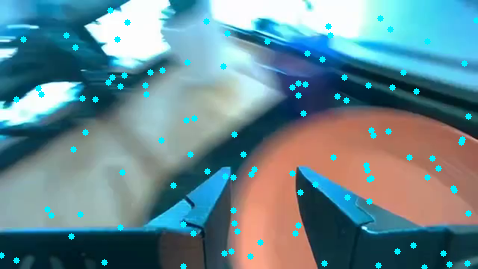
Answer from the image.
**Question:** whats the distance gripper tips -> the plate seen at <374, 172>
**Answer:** 200 millimetres

